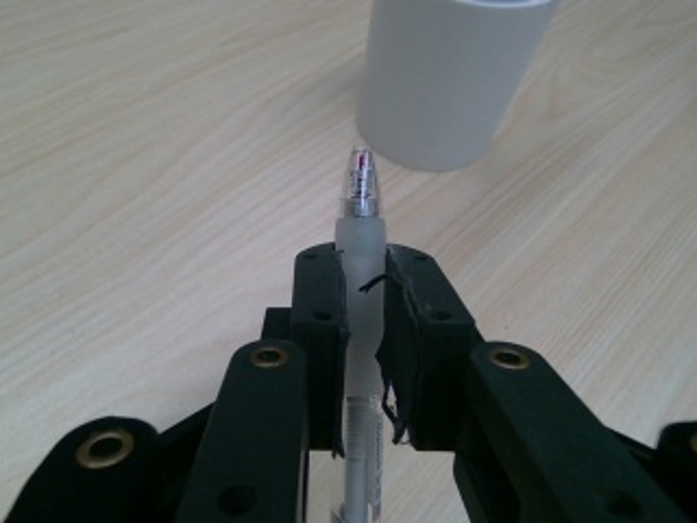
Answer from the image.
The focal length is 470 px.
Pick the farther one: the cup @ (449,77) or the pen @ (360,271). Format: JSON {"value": "cup"}
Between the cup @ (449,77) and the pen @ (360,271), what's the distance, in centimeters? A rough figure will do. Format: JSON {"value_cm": 16}
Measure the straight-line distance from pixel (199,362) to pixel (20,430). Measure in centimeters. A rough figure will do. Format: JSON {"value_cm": 7}
